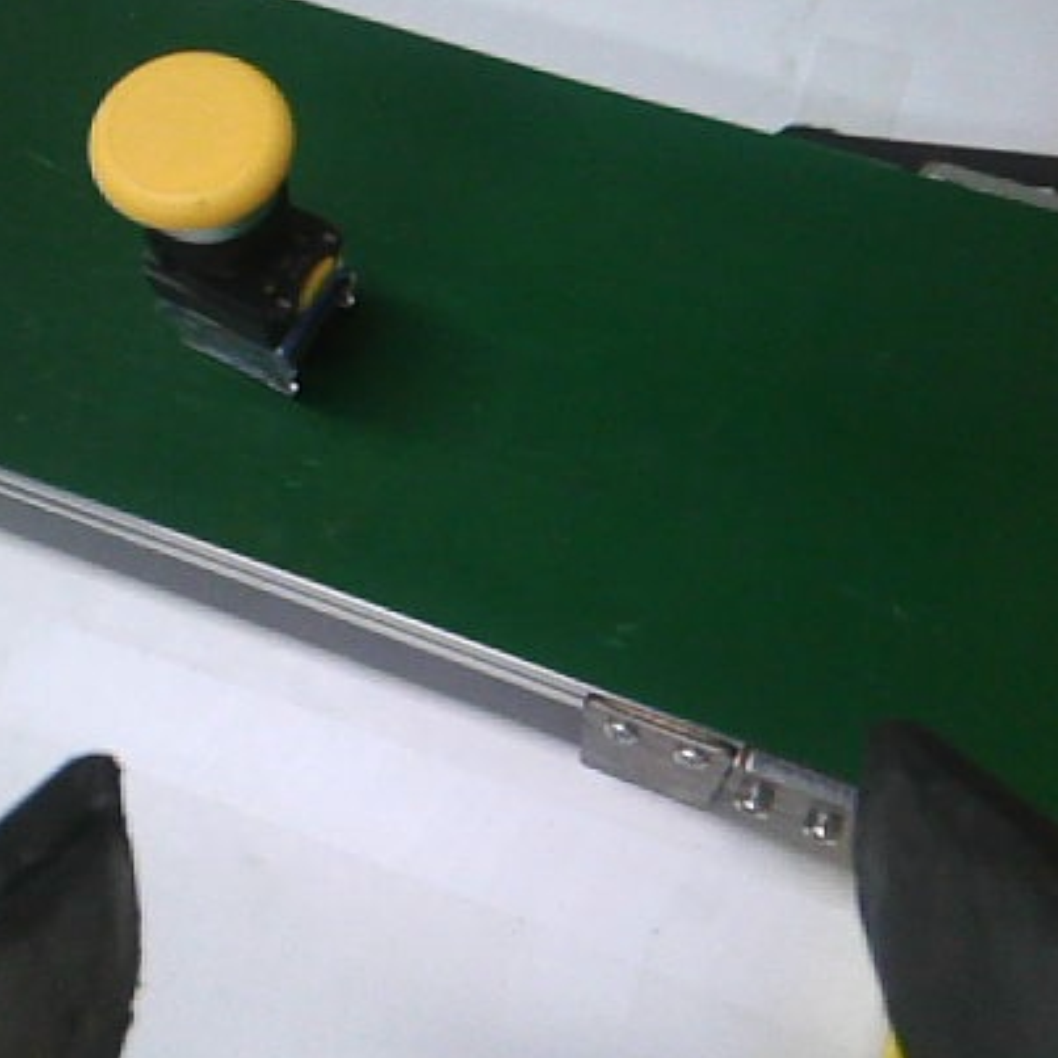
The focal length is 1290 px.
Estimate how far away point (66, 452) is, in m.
0.296
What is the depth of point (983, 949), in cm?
9.0
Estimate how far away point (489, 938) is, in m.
0.321
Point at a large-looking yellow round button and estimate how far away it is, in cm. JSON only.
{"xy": [190, 135], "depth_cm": 22.9}
